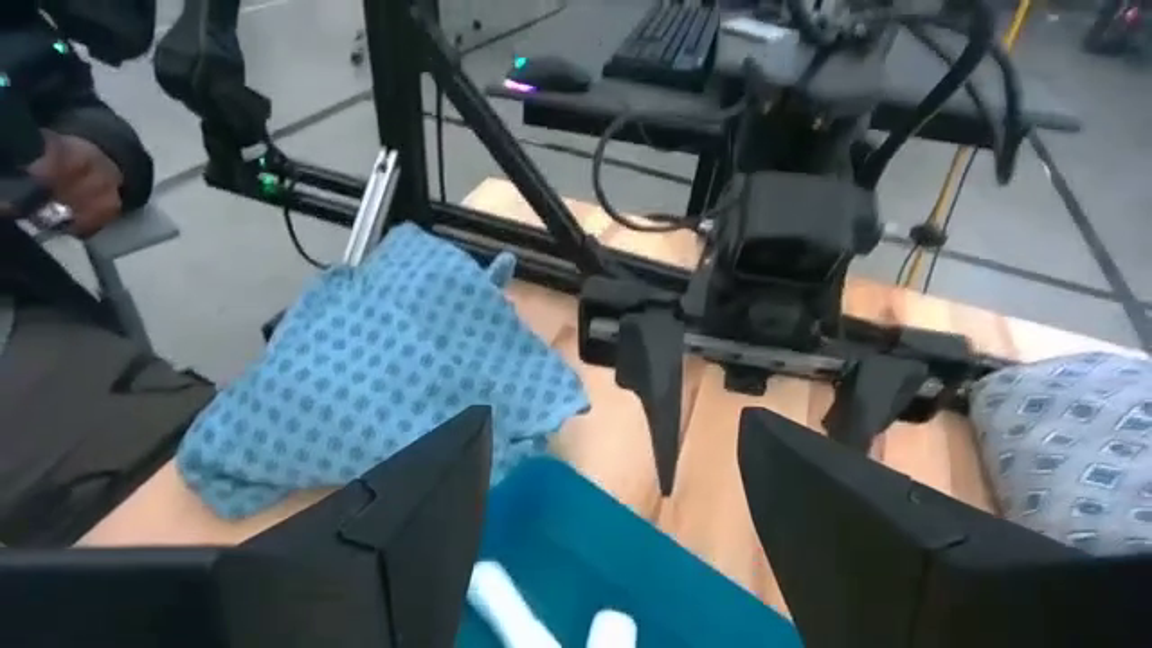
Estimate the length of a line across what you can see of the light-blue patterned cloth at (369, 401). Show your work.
Actual size ~ 23.5 cm
Endpoints: (208, 502), (513, 312)
Apparent size = sqrt((513 - 208)**2 + (502 - 312)**2) = 359 px
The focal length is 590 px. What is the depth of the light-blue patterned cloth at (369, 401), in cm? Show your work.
Depth = focal length * actual size / apparent size = 590 * 23.5 / 359 = 38.6 cm
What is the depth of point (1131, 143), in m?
3.565
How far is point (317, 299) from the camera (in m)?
0.427
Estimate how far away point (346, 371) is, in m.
0.373
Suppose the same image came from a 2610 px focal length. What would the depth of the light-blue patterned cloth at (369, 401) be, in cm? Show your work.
Depth = focal length * actual size / apparent size = 2610 * 23.5 / 359 = 170.8 cm
